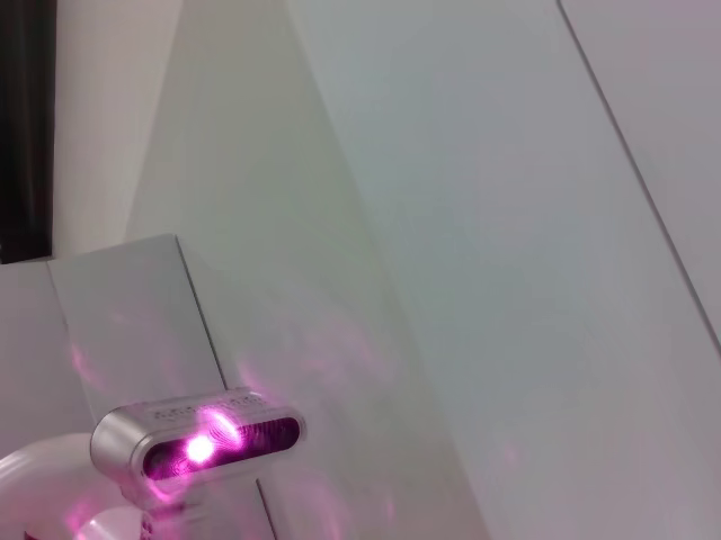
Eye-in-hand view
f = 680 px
[request] How much distance separates the camera from the point at (596, 72)?
[reply] 531 millimetres from the camera.
[request] How much distance separates the camera from the point at (544, 313)?
[reply] 618 millimetres from the camera.
[request] How much distance separates the camera from the point at (465, 516)?
[reply] 817 millimetres from the camera.
[request] How much distance separates the camera from the point at (626, 484)?
[reply] 582 millimetres from the camera.
[request] How much distance separates the camera from the point at (29, 86)?
[reply] 2310 millimetres from the camera.
[request] How much distance separates the camera from the point at (392, 458)?
[reply] 925 millimetres from the camera.
[request] Compute the depth of the point at (564, 182) in camera coordinates.
[reply] I'd say 569 millimetres.
